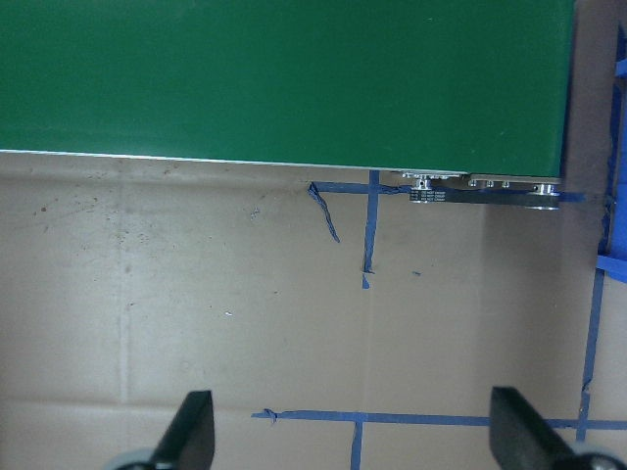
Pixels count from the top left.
**Question:** How far from the camera would you say the surface at (98, 169) is?
A) 453 mm
B) 705 mm
**Answer:** A

**Question:** Estimate depth: the surface at (51, 243).
A) 752 mm
B) 1231 mm
C) 460 mm
**Answer:** C

**Question:** What's the distance from my viewpoint to the surface at (582, 18)?
A) 442 mm
B) 234 mm
**Answer:** A

**Question:** Please tell me the depth of the surface at (468, 386) as seen from the camera.
A) 273 mm
B) 479 mm
C) 838 mm
D) 156 mm
**Answer:** B

**Question:** Tell me the distance from the viewpoint to the surface at (452, 431).
A) 483 mm
B) 980 mm
C) 117 mm
D) 238 mm
**Answer:** A

**Question:** Where along the depth axis is the surface at (175, 75), counting from the camera?
A) 255 mm
B) 377 mm
**Answer:** B

**Question:** Roughly how far is the surface at (175, 75) from the surface at (98, 169) in the actual scene?
A) 77 mm
B) 142 mm
**Answer:** B

